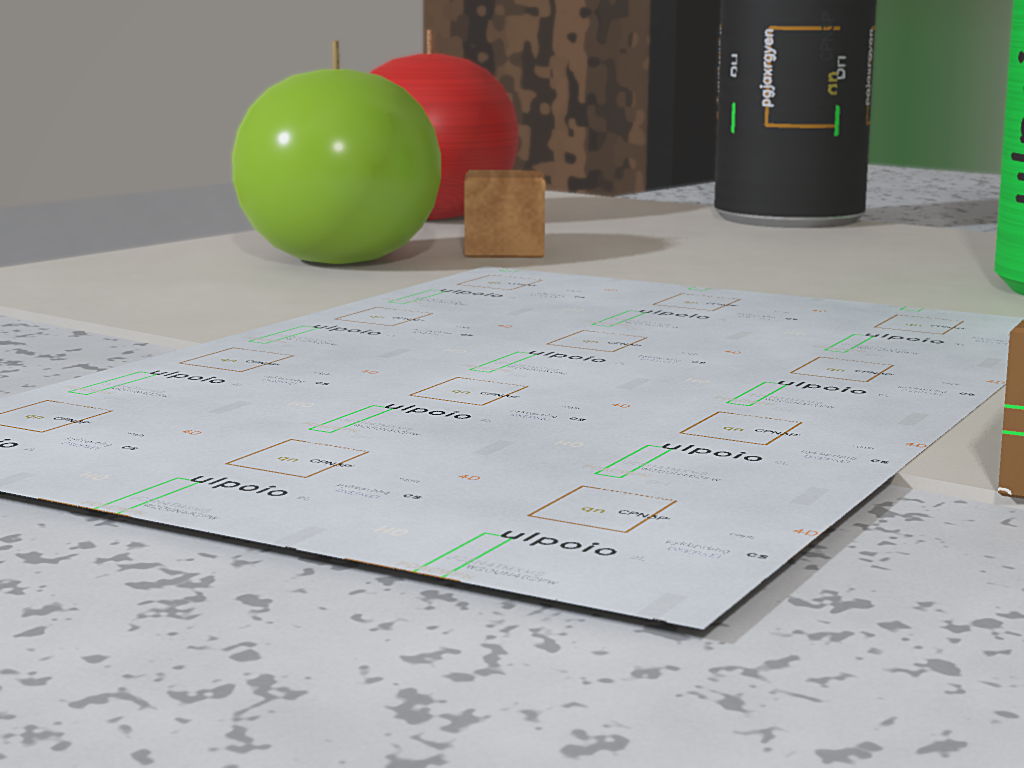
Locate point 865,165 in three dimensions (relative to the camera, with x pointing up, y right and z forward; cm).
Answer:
(9.4, 15.2, 74.2)

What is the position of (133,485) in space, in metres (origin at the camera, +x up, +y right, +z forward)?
(-0.021, -0.077, 0.351)

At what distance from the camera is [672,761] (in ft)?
0.77

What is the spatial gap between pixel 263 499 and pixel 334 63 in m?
0.31

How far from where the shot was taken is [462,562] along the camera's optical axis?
30.5cm

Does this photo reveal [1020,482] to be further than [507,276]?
No

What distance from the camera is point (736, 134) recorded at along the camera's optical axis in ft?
2.41

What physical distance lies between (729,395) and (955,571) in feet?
0.41

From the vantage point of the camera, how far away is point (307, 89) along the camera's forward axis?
1.971ft

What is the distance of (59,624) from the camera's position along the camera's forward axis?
283mm

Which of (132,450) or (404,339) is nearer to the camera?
(132,450)

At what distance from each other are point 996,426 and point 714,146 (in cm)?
177.2

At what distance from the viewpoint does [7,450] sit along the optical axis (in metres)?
0.38

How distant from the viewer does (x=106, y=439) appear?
0.39m

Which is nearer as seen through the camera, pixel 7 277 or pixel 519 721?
pixel 519 721

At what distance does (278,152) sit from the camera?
0.59m

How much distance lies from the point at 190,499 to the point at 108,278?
0.896 feet

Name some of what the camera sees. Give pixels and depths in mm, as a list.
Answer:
- block (504, 214): 643 mm
